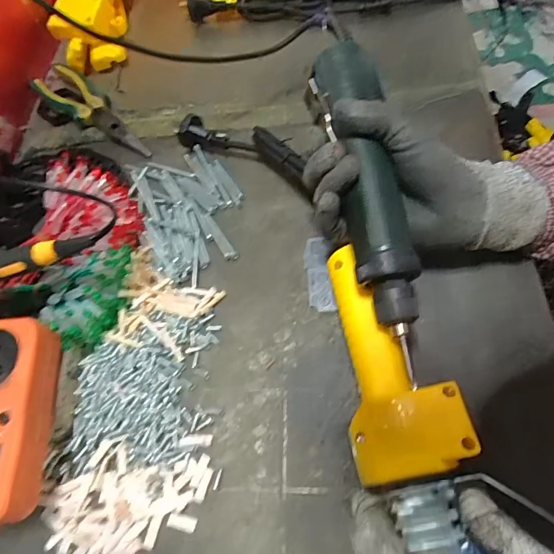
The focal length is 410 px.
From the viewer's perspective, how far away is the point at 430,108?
0.408 meters

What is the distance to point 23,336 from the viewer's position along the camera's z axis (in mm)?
289

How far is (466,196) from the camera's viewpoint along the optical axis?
28.0 cm

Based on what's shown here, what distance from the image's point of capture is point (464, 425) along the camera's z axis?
238 mm

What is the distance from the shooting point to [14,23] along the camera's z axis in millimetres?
481

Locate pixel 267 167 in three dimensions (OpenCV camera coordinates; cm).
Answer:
(-1.0, -10.7, 40.5)

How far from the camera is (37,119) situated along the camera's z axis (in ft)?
1.619

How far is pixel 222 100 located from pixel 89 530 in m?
0.407

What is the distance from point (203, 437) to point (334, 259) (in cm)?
16.3

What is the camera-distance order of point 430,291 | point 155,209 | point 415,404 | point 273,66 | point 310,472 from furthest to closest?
point 273,66
point 155,209
point 430,291
point 310,472
point 415,404

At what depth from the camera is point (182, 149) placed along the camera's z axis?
0.424 meters

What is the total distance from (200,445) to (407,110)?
362mm

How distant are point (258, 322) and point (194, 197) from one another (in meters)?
0.142

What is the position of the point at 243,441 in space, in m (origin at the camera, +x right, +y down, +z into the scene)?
(-0.024, 0.119, 0.300)

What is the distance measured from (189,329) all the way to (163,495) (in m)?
0.121

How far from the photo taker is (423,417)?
24.2 cm

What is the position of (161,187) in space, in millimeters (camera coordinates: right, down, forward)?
(-114, -88, 408)

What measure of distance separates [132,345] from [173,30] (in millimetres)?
414

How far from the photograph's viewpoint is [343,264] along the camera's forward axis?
0.308m

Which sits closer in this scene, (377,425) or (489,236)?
(377,425)

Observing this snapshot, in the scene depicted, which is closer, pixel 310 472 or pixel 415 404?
pixel 415 404

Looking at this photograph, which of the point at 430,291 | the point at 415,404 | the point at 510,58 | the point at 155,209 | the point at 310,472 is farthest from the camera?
the point at 510,58

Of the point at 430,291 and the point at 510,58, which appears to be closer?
the point at 430,291
